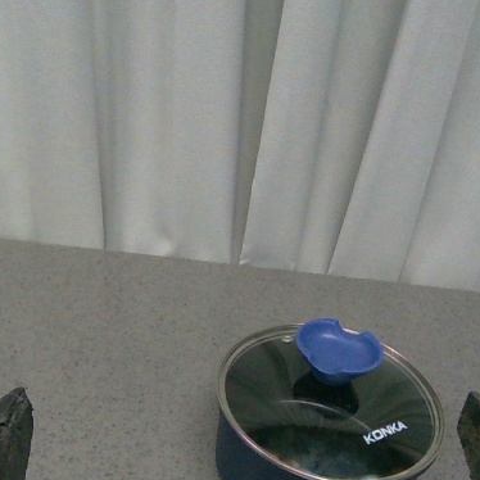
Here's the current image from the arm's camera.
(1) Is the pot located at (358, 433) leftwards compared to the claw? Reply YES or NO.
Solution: NO
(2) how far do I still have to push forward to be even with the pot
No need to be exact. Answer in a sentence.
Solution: In the gripper's forward direction, the gap from the tips to the pot measures 19 cm.
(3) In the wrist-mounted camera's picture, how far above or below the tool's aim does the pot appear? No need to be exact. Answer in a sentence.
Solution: The gripper's vertical error to the pot, expressed in its own frame, is 18 cm down.
